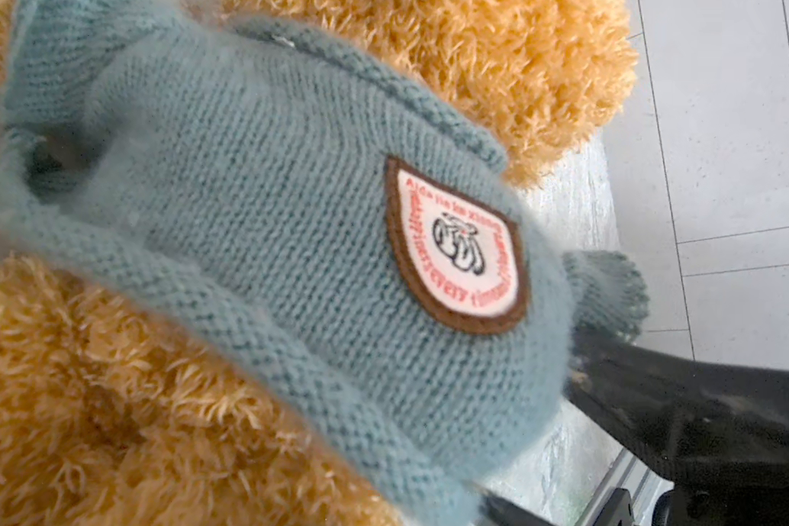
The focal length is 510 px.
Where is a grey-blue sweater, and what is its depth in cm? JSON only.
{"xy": [257, 231], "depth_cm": 9.1}
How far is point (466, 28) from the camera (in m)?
0.131
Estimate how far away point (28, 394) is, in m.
0.100
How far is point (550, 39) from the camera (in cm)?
13.8
